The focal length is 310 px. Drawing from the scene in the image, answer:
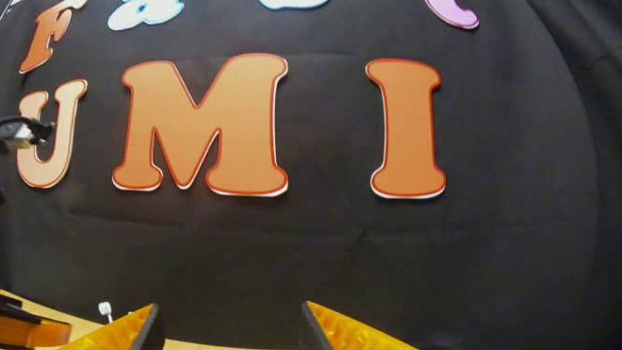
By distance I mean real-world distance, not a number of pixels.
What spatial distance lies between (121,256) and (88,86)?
0.461 m

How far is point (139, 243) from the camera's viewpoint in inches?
20.01

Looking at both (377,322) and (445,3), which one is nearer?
(377,322)

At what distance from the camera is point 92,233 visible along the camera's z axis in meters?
0.505

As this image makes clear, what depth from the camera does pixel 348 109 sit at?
0.529 metres

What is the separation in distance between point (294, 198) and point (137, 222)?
1.031ft

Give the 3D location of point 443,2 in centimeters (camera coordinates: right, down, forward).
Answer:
(37.4, -47.0, 58.5)

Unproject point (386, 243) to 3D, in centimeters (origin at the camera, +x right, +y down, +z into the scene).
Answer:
(14.0, 13.4, 51.3)

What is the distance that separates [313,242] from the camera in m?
0.514

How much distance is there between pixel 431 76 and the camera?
54.1 centimetres

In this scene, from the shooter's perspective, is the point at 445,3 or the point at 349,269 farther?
the point at 445,3

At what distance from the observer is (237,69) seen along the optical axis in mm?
536

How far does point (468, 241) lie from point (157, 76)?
724mm

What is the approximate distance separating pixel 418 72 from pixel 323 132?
0.247 meters

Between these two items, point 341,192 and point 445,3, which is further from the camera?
point 445,3

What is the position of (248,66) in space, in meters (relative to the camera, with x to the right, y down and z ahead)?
(-0.110, -0.237, 0.537)

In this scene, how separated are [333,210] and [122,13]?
0.753m

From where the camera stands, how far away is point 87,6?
56.9 cm

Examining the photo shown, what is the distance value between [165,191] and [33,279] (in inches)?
19.78

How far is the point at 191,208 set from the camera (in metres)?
0.515

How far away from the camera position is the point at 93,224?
507 mm
